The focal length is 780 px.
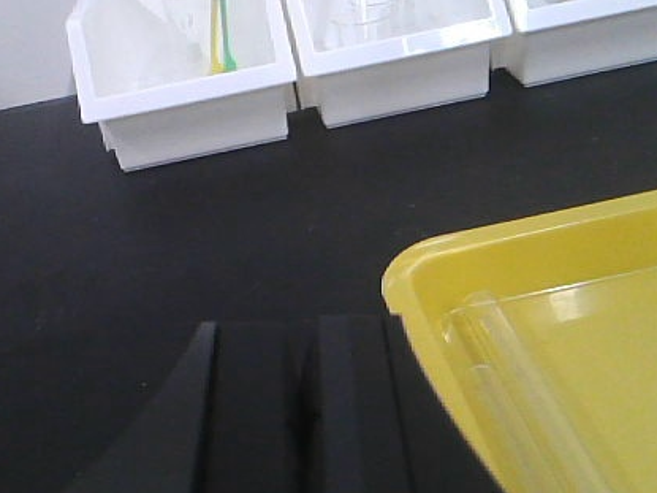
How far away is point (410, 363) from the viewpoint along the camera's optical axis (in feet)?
0.341

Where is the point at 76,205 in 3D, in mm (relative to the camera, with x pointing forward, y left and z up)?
(538, 175, 29)

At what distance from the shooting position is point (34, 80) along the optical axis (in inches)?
28.57

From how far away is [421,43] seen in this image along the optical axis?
543 millimetres

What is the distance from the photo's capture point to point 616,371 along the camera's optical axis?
1.121 feet

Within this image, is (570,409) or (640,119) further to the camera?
(640,119)

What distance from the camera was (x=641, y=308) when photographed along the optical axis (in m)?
0.371

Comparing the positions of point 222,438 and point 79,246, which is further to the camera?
point 79,246

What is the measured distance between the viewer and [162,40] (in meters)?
0.698

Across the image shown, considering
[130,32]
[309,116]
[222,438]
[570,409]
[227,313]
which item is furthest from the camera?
[130,32]

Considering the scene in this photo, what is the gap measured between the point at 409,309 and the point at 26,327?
21.5 centimetres

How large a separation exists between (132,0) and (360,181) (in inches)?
12.77

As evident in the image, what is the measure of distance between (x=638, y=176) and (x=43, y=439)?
0.354 metres

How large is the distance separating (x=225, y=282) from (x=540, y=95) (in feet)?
0.957

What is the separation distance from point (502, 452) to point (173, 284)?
21.0 centimetres

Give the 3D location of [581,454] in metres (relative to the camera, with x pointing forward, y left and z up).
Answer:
(0.310, -0.096, -0.078)

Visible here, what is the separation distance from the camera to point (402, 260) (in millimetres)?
376

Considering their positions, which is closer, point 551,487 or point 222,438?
point 222,438

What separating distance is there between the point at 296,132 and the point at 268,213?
0.386 ft

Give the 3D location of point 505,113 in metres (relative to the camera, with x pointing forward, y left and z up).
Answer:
(0.566, -0.128, 0.097)

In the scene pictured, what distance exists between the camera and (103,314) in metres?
0.424

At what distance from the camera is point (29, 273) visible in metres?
0.472

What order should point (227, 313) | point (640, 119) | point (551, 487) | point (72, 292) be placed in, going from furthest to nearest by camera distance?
point (640, 119)
point (72, 292)
point (227, 313)
point (551, 487)
